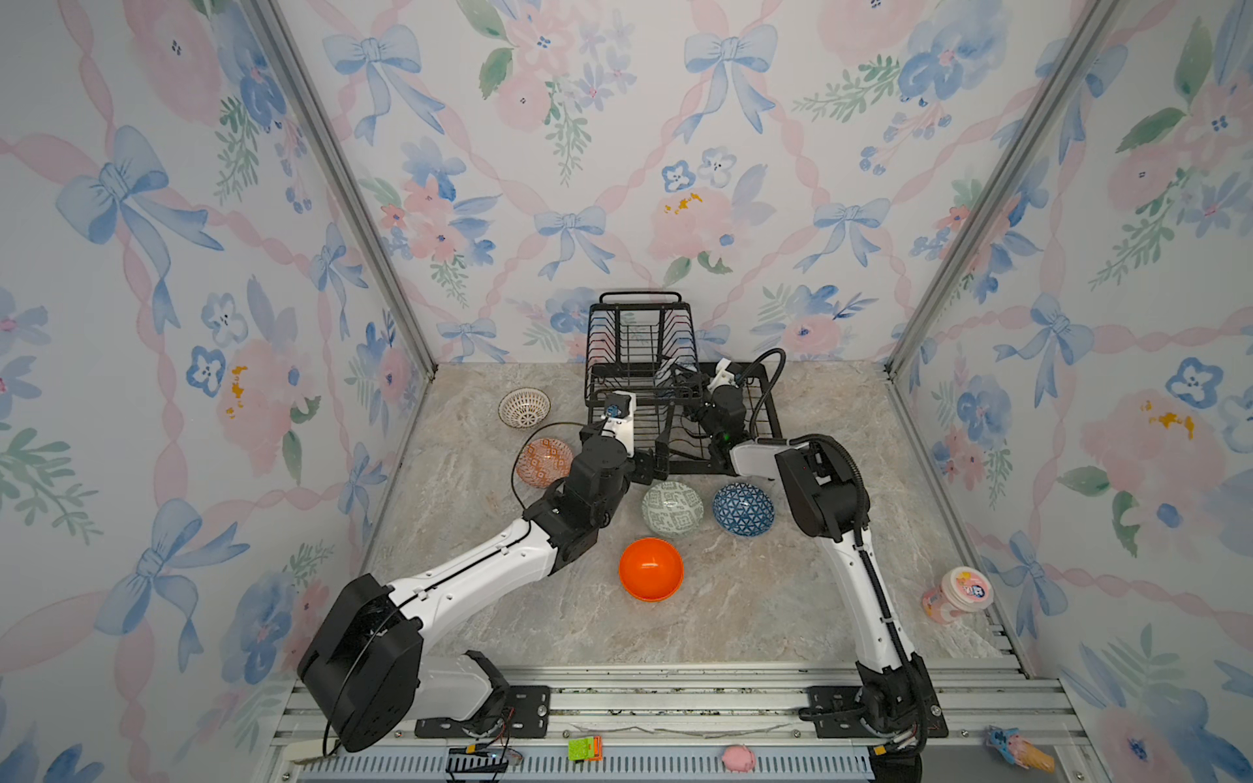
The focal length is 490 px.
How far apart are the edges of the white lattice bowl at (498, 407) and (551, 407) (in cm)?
11.7
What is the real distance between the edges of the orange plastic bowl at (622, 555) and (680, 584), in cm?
11.2
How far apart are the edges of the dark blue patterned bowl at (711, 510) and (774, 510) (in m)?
0.120
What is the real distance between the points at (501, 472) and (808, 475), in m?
0.634
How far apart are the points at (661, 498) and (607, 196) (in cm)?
59.3
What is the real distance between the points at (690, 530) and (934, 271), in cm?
76.5
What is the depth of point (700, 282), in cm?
108.1
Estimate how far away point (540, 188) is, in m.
0.923
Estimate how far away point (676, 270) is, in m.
1.055
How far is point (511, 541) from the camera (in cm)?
54.3
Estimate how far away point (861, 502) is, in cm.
63.4
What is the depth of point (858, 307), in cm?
112.6
